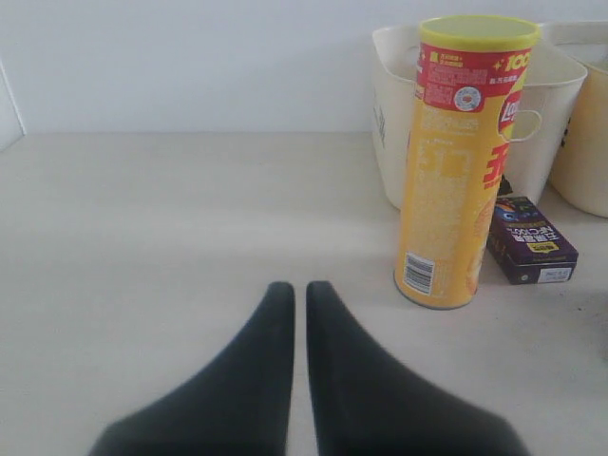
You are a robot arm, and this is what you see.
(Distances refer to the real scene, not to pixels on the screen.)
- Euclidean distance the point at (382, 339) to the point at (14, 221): 40 centimetres
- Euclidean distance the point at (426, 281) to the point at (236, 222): 21 centimetres
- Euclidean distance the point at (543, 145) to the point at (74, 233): 45 centimetres
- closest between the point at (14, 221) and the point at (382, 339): the point at (382, 339)
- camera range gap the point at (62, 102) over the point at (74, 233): 20 centimetres
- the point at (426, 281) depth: 36 centimetres
